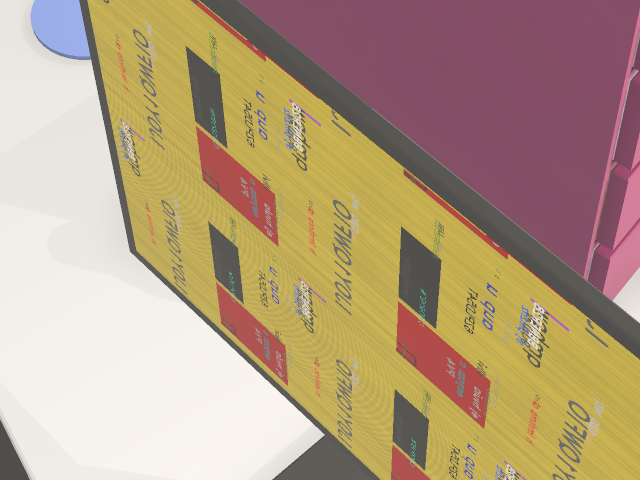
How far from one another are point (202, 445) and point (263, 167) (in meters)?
0.31

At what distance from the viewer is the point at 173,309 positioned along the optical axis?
110.9 cm

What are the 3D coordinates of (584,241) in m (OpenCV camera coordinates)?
(0.164, 0.001, 1.017)

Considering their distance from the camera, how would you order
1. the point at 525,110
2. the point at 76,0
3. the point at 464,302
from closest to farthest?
the point at 464,302, the point at 525,110, the point at 76,0

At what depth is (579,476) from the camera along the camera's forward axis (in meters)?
0.73

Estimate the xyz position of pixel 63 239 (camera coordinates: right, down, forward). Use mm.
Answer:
(-178, 0, 1143)

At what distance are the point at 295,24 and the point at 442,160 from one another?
129 millimetres

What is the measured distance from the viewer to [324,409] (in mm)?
934

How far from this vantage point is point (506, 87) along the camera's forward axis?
0.96 meters

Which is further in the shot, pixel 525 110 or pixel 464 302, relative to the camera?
pixel 525 110

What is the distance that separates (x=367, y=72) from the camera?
1.04 m

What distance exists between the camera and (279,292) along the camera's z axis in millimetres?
877

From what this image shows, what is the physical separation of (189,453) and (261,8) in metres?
0.29

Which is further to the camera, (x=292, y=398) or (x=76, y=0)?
(x=76, y=0)

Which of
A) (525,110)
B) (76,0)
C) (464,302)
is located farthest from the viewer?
(76,0)

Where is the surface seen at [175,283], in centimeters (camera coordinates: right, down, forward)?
(-8.8, 2.7, 100.3)

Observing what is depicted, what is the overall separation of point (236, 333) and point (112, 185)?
0.24m

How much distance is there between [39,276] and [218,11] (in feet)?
1.46

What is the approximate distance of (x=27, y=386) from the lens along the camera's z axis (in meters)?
1.08

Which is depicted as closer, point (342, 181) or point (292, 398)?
point (342, 181)

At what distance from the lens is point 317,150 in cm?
73.3

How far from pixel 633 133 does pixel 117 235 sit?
389mm

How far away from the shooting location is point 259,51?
71.8 centimetres
